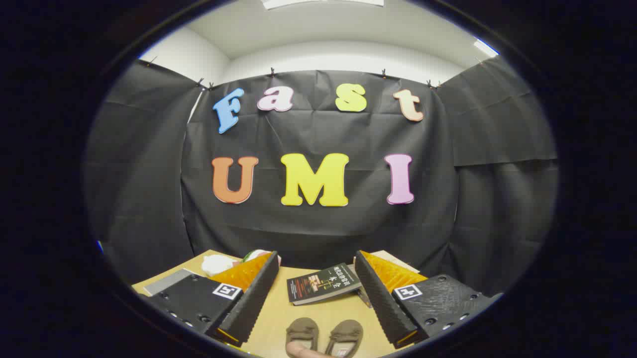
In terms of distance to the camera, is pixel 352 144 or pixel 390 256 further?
pixel 352 144

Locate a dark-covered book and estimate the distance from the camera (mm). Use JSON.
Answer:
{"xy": [322, 283], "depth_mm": 472}

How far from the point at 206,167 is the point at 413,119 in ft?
4.526

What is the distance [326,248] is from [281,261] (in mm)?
281

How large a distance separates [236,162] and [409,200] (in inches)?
40.67

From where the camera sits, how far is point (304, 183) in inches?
32.90

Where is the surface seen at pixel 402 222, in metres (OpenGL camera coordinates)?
(0.446, -0.258, -0.800)

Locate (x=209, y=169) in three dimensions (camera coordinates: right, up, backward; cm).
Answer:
(-73.5, 9.1, -84.3)

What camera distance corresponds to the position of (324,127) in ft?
2.773

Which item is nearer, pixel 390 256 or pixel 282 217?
pixel 390 256

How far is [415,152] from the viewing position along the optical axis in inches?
31.93

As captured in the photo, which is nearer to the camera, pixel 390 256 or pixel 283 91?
pixel 390 256

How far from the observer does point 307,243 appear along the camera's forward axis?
80.3cm

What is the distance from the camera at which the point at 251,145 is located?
2.791ft

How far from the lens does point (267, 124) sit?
0.853m

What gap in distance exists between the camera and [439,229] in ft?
2.530

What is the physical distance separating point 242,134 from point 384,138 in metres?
0.849

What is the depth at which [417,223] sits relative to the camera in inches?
31.21
